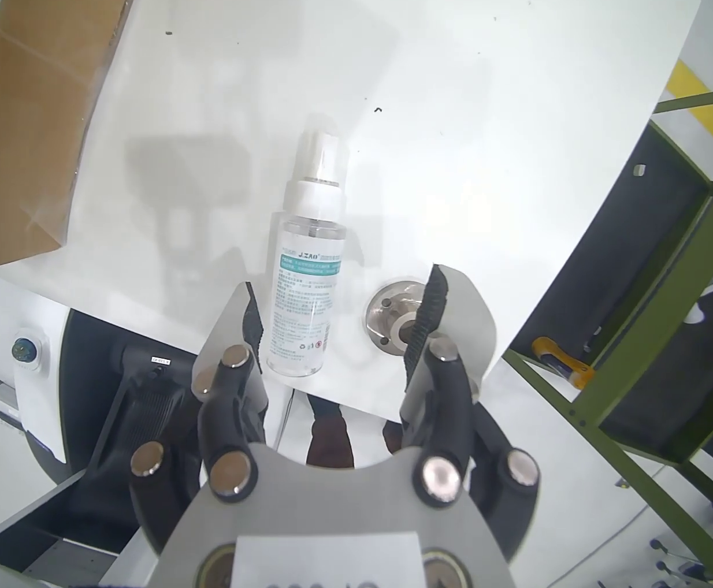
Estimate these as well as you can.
Q: What distance separates the spot at x=600, y=431 from the camera? In inches, please.
A: 18.0
Q: distance the spot at x=230, y=282 and the spot at x=63, y=278
In inches, please.
A: 4.8
Q: For this image, is the spot at x=70, y=231 less than 15 inches away from the camera? (Y/N)
A: Y.
Q: closer one? the spot at x=230, y=282 / the spot at x=79, y=506
A: spot at x=230, y=282
